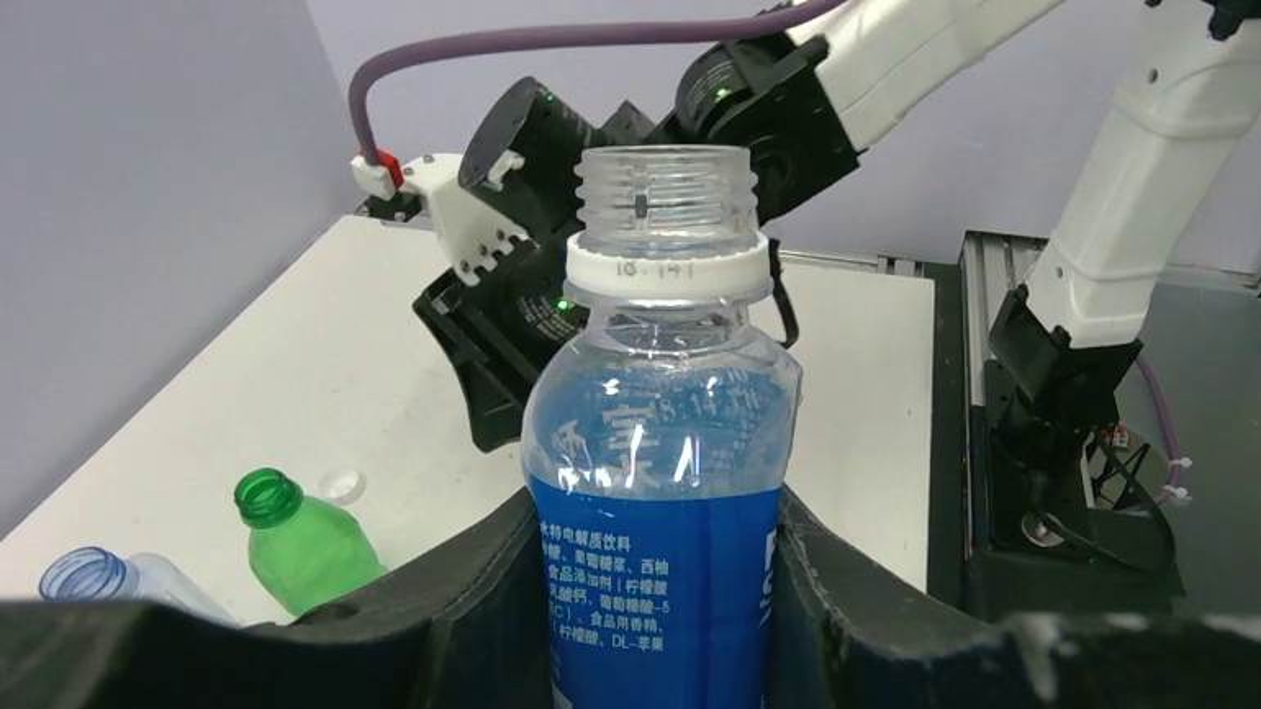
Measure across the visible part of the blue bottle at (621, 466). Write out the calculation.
Real span ≈ 3.9 cm
Edges: (524, 466), (785, 466)
Span in the image = 785 − 524 = 261 px
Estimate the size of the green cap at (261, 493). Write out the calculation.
Real span ≈ 3.1 cm
Edges: (245, 476), (286, 518)
Span in the image = √((286 − 245)² + (518 − 476)²) = 59 px
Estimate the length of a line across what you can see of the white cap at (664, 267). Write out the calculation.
Real span ≈ 3.0 cm
Edges: (567, 268), (768, 266)
Span in the image = √((768 − 567)² + (268 − 266)²) = 201 px
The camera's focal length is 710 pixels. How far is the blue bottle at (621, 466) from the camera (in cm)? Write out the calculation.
Depth = focal length × real span / span in the image = 710 × 3.9 / 261 = 10.6 cm
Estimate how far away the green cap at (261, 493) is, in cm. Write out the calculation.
Depth = focal length × real span / span in the image = 710 × 3.1 / 59 = 37.3 cm
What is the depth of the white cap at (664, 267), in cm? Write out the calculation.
Depth = focal length × real span / span in the image = 710 × 3.0 / 201 = 10.6 cm
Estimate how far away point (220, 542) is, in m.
0.541
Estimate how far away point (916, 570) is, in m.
0.505
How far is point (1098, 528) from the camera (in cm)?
51.4
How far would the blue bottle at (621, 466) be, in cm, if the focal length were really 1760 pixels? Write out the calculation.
Depth = focal length × real span / span in the image = 1760 × 3.9 / 261 = 26.3 cm
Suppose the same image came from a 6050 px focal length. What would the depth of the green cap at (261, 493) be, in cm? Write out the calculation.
Depth = focal length × real span / span in the image = 6050 × 3.1 / 59 = 317.9 cm
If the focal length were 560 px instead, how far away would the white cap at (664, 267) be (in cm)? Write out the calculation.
Depth = focal length × real span / span in the image = 560 × 3.0 / 201 = 8.4 cm
